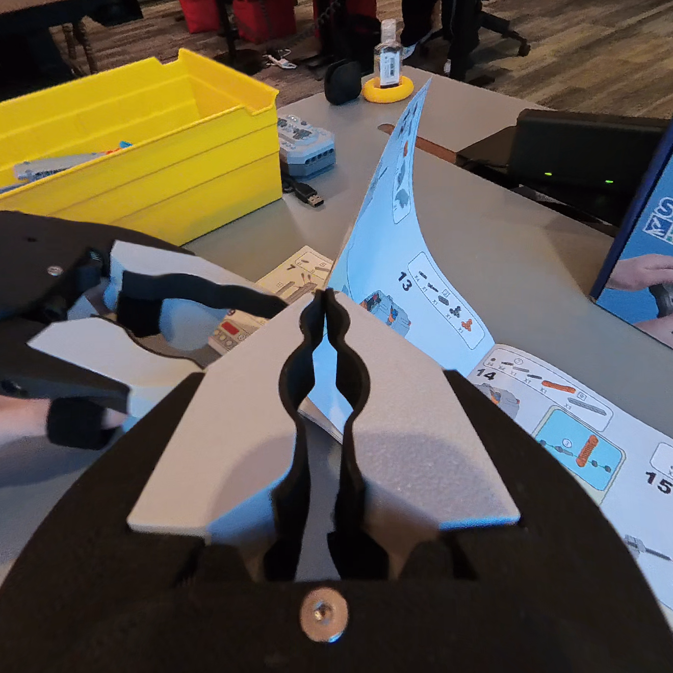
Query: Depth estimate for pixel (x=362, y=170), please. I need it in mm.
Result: 446 millimeters
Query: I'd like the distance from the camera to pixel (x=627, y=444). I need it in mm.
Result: 225 millimeters
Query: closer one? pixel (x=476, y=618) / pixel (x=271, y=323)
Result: Pixel (x=476, y=618)
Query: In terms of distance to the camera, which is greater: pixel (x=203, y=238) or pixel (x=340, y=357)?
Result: Pixel (x=203, y=238)
